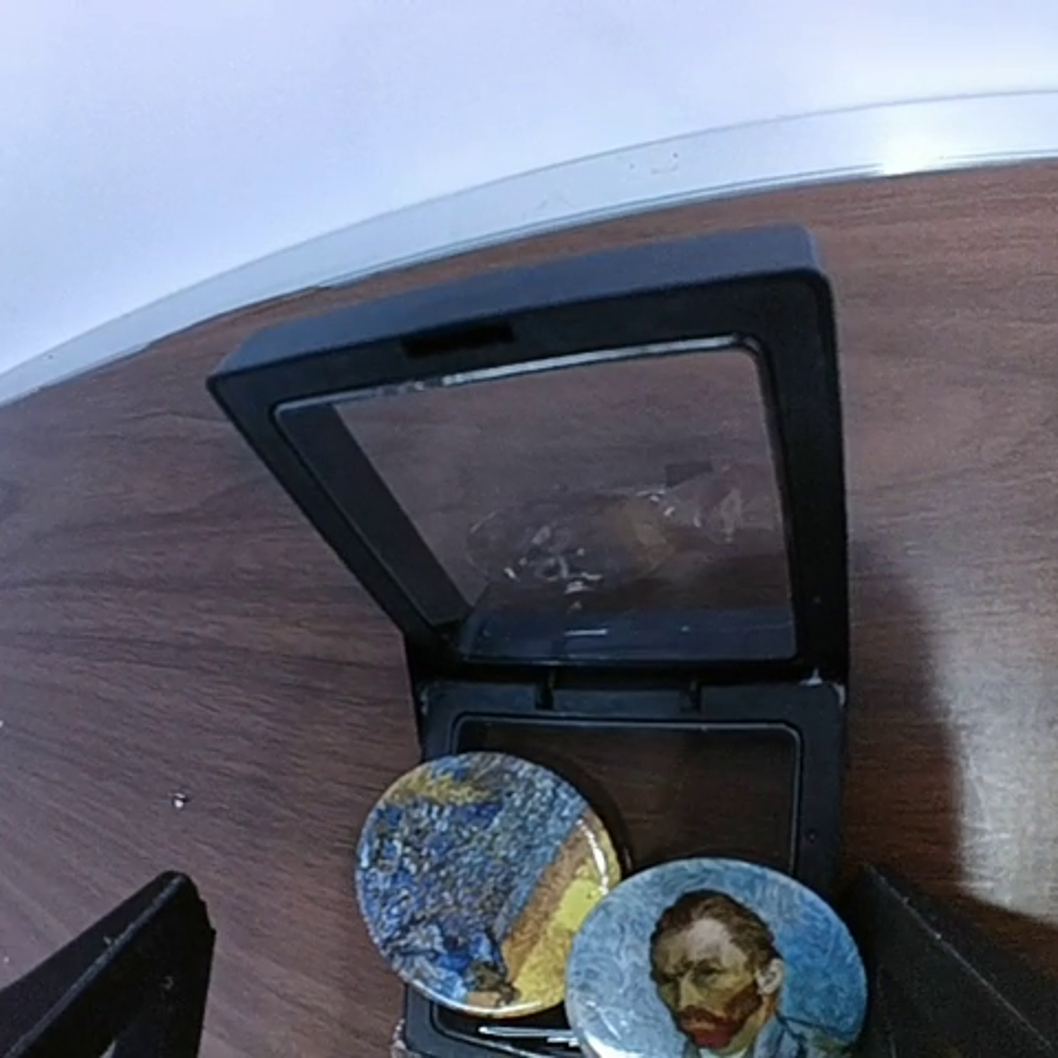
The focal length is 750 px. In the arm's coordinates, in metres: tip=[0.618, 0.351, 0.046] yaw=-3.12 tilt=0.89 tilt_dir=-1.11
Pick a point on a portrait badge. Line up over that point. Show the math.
Portrait badge: at (717, 970)
Where the gripper would land: (550, 916)
Error right in the picture ≈ 0.026 m
Error up in the picture ≈ -0.007 m
Picture right, in the arm's axes = (cos(yaw), sin(yaw)) = (cos(-3.12), sin(-3.12)) = (-1.000, -0.022)
Picture up, in the arm's axes = (-sin(yaw), cos(yaw)) = (0.022, -1.000)
Move = error right · picture right + error up · picture up = 0.026 · (-1.000, -0.022) + (-0.007) · (0.022, -1.000) = (-0.026, 0.006) m
Goal = tip + move = (0.618, 0.351) + (-0.026, 0.006) = (0.592, 0.357) m
Distance to move = √((-0.026)² + 0.006²) = 0.027 m
Lined up already (within 0.02 m)? 0.027 ≥ 0.02, so no
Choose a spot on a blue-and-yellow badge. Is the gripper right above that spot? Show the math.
Blue-and-yellow badge: at (486, 878)
Where the gripper would land: (550, 916)
Error right in the picture ≈ -0.011 m
Error up in the picture ≈ 0.005 m
Picture right, in the arm's axes = (cos(yaw), sin(yaw)) = (cos(-3.12), sin(-3.12)) = (-1.000, -0.022)
Picture up, in the arm's axes = (-sin(yaw), cos(yaw)) = (0.022, -1.000)
Move = error right · picture right + error up · picture up = -0.011 · (-1.000, -0.022) + 0.005 · (0.022, -1.000) = (0.011, -0.005) m
Goal = tip + move = (0.618, 0.351) + (0.011, -0.005) = (0.629, 0.346) m
Distance to move = √(0.011² + (-0.005)²) = 0.012 m
Lined up (within 0.02 m)? 0.012 < 0.02, so yes
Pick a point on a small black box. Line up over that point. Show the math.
Small black box: at (525, 307)
Where the gripper would land: (550, 916)
Error right in the picture ≈ 0.024 m (measured parallel to the ground, though from here the point appears left of the landing spot)
Error up in the picture ≈ 0.059 m
Picture right, in the arm's axes = (cos(yaw), sin(yaw)) = (cos(-3.12), sin(-3.12)) = (-1.000, -0.022)
Picture up, in the arm's axes = (-sin(yaw), cos(yaw)) = (0.022, -1.000)
Move = error right · picture right + error up · picture up = 0.024 · (-1.000, -0.022) + 0.059 · (0.022, -1.000) = (-0.023, -0.060) m
Goal = tip + move = (0.618, 0.351) + (-0.023, -0.060) = (0.595, 0.291) m
Distance to move = √((-0.023)² + (-0.060)²) = 0.064 m
Lined up already (within 0.02 m)? 0.064 ≥ 0.02, so no
